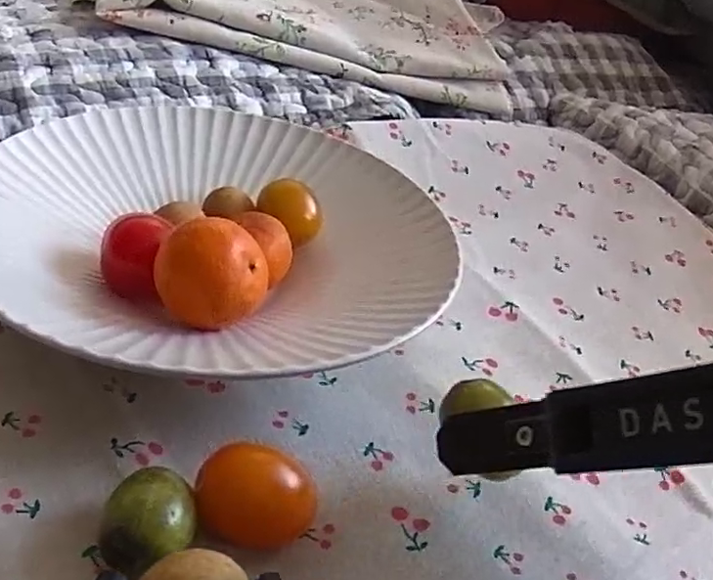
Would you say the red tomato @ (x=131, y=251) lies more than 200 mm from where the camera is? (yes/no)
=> Yes.
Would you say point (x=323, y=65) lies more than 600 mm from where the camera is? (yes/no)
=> No.
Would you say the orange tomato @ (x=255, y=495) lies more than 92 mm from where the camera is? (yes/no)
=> Yes.
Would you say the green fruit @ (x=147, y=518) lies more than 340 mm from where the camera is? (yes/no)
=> No.
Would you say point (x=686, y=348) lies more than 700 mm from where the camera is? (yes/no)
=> No.
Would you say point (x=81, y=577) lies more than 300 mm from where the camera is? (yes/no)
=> No.
